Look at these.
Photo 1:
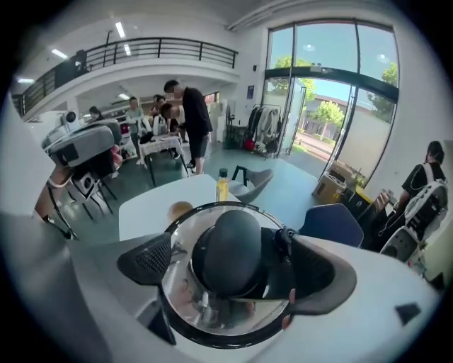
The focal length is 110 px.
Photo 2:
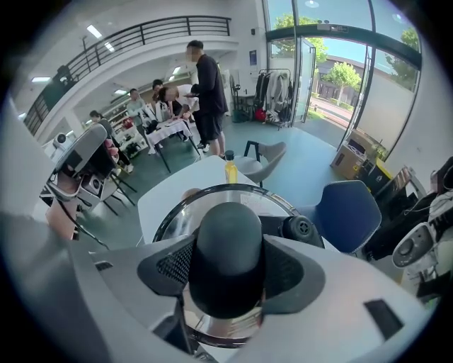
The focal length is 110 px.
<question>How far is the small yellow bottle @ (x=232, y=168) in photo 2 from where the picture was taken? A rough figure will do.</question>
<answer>approximately 0.5 meters</answer>
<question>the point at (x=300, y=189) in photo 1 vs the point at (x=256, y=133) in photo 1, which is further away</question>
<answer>the point at (x=256, y=133) in photo 1</answer>
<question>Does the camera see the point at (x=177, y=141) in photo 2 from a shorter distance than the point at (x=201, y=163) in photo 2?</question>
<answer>no</answer>
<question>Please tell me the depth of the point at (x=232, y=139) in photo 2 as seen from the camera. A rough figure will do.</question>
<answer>approximately 3.0 meters</answer>
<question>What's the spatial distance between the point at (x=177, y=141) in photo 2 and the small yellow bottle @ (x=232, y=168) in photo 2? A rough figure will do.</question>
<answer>approximately 3.5 meters</answer>
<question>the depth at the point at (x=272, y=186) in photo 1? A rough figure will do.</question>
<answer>approximately 2.4 meters</answer>
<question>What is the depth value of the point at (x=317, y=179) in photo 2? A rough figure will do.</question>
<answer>approximately 1.7 meters</answer>
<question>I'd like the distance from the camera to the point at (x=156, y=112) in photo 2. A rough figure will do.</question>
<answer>approximately 2.0 meters</answer>
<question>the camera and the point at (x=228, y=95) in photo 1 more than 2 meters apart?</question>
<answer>yes</answer>
